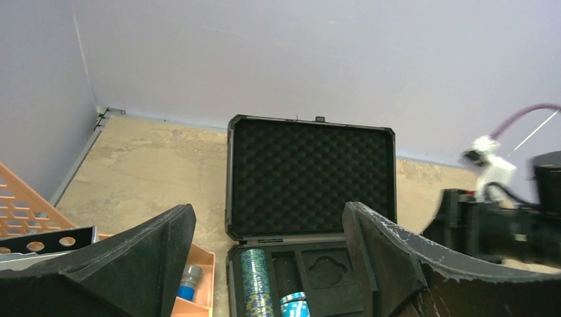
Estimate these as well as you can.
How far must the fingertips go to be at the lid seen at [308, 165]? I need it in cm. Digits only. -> 38.6
